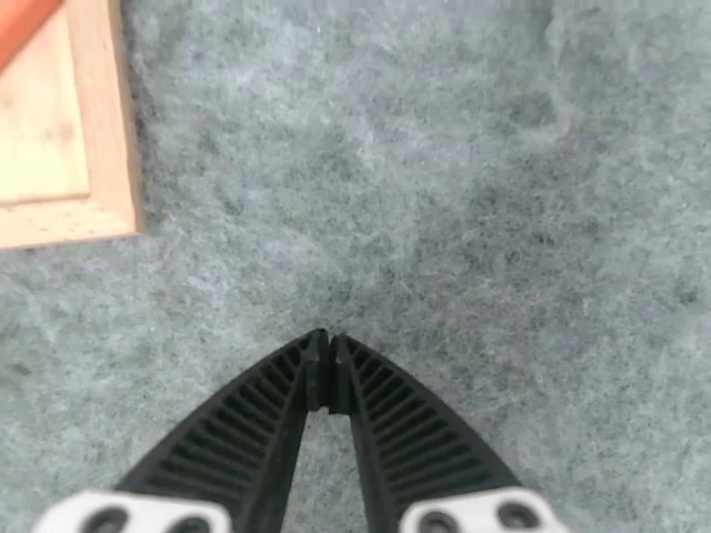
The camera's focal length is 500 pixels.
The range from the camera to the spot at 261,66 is 13.5 centimeters.
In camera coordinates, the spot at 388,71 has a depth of 13.8 centimeters.
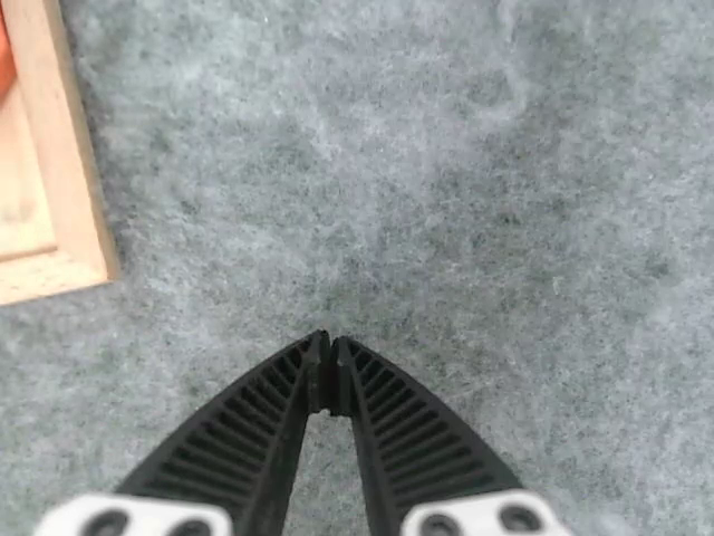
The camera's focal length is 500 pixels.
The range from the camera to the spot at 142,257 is 13.1 centimeters.
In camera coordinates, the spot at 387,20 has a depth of 13.8 centimeters.
